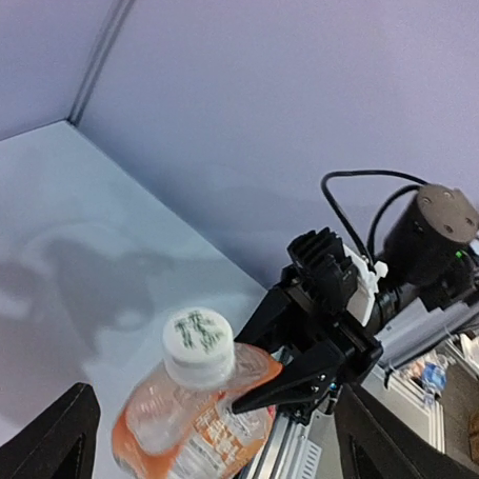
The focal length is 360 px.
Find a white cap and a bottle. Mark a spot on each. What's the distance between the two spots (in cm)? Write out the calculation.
White cap: at (198, 337), depth ≈ 13.6 cm
Bottle: at (177, 431), depth ≈ 15.1 cm
Gap across the image ≈ 5.6 cm
Depth gap = 15.1 - 13.6 = 1.5 cm
Total distance = √(gap across the image² + depth gap²) = √(5.6² + 1.5²) = 5.8 cm
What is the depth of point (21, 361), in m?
0.396
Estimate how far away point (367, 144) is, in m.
0.619
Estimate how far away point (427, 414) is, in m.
0.760
